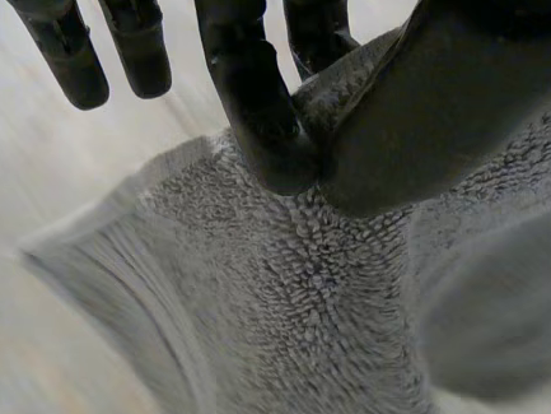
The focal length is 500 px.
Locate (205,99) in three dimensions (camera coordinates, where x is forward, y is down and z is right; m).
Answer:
(0.731, -0.152, -0.099)

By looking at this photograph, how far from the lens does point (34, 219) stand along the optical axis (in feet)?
2.047

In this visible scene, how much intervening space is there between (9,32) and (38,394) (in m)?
0.485

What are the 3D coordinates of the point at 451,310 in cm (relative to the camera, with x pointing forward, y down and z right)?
(68.1, 14.5, 24.6)

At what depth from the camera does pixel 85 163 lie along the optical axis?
26.10 inches

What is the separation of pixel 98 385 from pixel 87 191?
9.48 inches

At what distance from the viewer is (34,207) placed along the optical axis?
63.0cm

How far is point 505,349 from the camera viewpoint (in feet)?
2.210

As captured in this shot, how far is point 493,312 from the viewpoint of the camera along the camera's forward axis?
0.691 metres

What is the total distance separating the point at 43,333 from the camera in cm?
57.6

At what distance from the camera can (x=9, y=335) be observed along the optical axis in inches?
22.36

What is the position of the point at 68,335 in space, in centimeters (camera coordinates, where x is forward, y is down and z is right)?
(57.9, 14.9, -24.0)

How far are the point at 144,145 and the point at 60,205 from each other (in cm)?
13.3

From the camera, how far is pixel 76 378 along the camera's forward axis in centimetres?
56.3

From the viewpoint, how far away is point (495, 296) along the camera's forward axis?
702 millimetres
